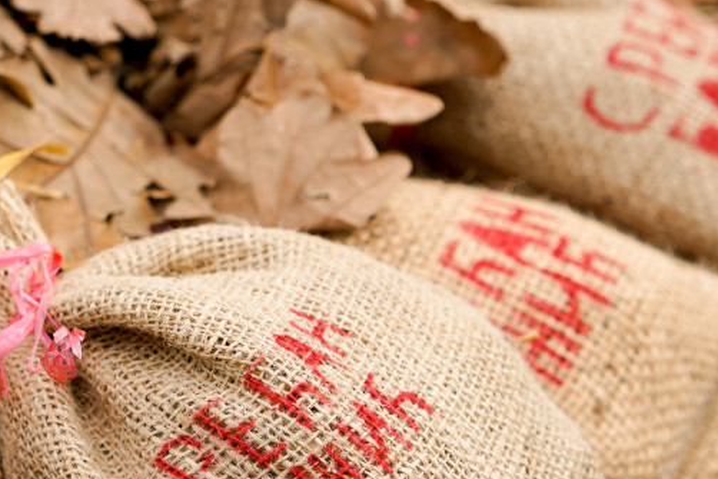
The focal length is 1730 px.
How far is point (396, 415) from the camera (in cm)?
44.7
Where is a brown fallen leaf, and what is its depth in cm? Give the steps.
Position in the image: (296, 153)
Edge pixels: (225, 116), (382, 202)
Size in pixels = √((382 − 225)² + (202 − 116)²) = 179 px
True size ≈ 5.6 cm
Distance from the camera = focal length × true size ÷ size in pixels = 1730 × 5.6 ÷ 179 = 54.1 cm
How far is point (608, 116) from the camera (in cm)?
58.6
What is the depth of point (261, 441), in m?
0.44
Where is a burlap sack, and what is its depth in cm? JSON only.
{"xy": [665, 130], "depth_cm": 58.7}
